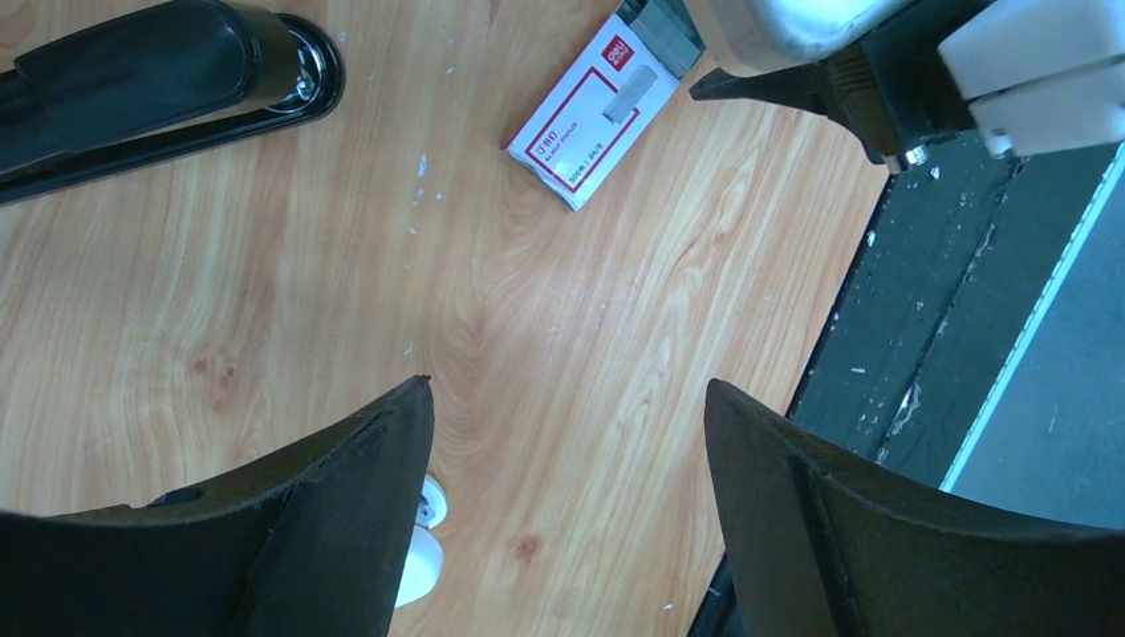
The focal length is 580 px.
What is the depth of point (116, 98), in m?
0.153
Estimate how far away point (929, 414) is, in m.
0.322
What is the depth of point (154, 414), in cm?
24.1
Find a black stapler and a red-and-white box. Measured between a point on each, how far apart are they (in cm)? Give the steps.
Black stapler: at (197, 73), depth ≈ 15.0 cm
Red-and-white box: at (614, 89), depth ≈ 22.8 cm
Gap in the image plane ≈ 12.0 cm
Depth gap = 22.8 - 15.0 = 7.8 cm
Total distance = √(gap in the image plane² + depth gap²) = √(12.0² + 7.8²) = 14.3 cm
